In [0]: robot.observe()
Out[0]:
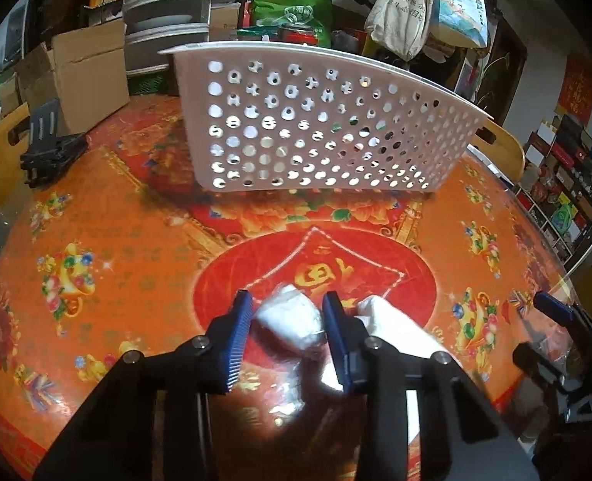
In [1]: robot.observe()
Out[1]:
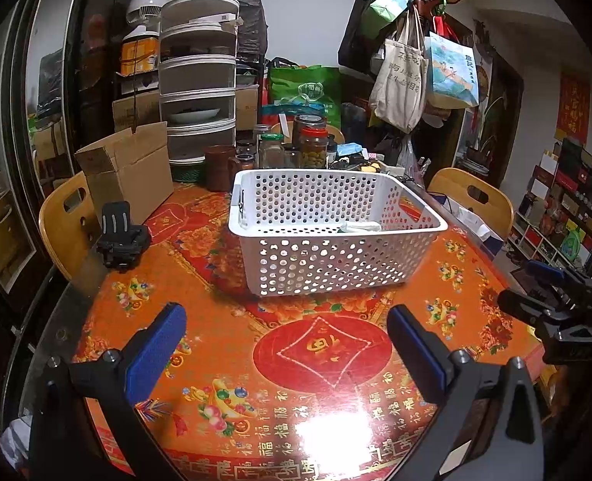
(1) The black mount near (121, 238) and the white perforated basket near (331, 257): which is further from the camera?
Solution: Given the black mount near (121, 238) and the white perforated basket near (331, 257), the farther one from the lens is the black mount.
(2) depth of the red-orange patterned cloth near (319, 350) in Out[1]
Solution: The scene depth at the red-orange patterned cloth near (319, 350) in Out[1] is 272 mm.
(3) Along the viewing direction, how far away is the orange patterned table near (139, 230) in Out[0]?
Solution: The orange patterned table near (139, 230) in Out[0] is at a depth of 156 mm.
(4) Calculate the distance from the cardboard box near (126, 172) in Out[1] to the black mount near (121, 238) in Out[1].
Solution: A string stretched from the cardboard box near (126, 172) in Out[1] to the black mount near (121, 238) in Out[1] would measure 137 mm.
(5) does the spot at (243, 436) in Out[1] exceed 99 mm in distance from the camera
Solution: yes
